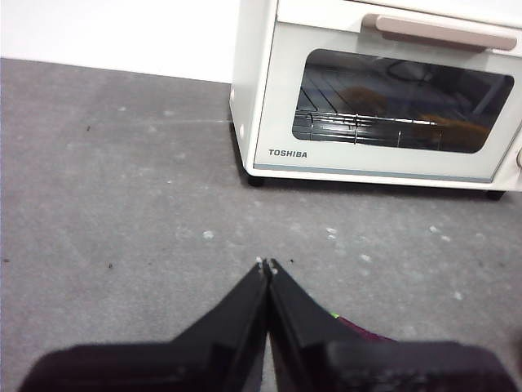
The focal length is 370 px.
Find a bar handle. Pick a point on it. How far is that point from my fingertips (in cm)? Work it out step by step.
Where the fingertips would meet: pixel (270, 285), depth ≈ 12.3 cm
Bar handle: pixel (394, 28), depth ≈ 30.4 cm
Ahead = object depth − fingertip depth = 30.4 − 12.3 = 18.1 cm
Right of the fingertips ≈ 10.3 cm
Down from the fingertips ≈ -16.7 cm
Total distance = √(ahead² + right² + down²) = √(18.1² + 10.3² + (-16.7)²) = 26.7 cm
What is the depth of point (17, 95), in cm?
52.0
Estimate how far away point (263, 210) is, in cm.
38.2
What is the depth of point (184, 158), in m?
0.45
